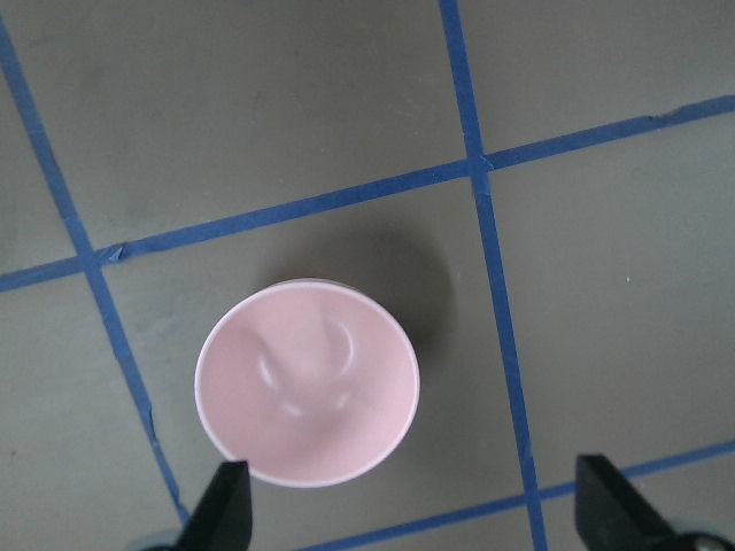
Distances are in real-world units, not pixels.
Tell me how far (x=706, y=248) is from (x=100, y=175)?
368 millimetres

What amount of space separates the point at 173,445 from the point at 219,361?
0.304ft

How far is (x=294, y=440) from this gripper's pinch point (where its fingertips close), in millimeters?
177

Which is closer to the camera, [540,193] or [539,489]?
[540,193]

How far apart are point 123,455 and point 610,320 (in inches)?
12.95

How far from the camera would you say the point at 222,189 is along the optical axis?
0.31 meters

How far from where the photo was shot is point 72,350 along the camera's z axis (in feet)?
1.07

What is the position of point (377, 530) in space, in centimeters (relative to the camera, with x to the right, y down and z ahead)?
(0.6, 18.0, 37.8)

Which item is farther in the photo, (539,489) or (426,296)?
(539,489)

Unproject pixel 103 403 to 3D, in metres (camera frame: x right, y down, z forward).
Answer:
(-0.169, 0.080, 0.338)

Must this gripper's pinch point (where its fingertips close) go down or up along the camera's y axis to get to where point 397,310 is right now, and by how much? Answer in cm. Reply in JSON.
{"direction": "up", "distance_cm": 3.7}

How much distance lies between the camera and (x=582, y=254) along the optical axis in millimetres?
331

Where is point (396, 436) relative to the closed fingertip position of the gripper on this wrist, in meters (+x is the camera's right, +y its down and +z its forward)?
(0.003, 0.031, 0.138)

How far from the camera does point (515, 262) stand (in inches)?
12.98

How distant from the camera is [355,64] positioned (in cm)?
29.3

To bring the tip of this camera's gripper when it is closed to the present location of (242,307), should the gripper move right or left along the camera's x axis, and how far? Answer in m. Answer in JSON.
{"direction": "left", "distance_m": 0.077}

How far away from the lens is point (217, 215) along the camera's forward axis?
31.1cm

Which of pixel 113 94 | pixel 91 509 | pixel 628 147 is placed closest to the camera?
pixel 113 94

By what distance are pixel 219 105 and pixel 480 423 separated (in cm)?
25.8

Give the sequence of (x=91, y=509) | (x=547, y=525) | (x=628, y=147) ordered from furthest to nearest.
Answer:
1. (x=547, y=525)
2. (x=91, y=509)
3. (x=628, y=147)

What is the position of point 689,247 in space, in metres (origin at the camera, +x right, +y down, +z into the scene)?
(0.201, -0.019, 0.334)

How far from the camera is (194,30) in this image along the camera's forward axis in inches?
11.16

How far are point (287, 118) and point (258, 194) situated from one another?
0.05 metres

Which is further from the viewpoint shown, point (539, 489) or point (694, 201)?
point (539, 489)

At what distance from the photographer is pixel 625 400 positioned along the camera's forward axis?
36.0 cm

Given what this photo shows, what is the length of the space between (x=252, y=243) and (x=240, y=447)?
0.12 meters

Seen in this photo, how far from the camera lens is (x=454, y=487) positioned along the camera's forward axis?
372mm
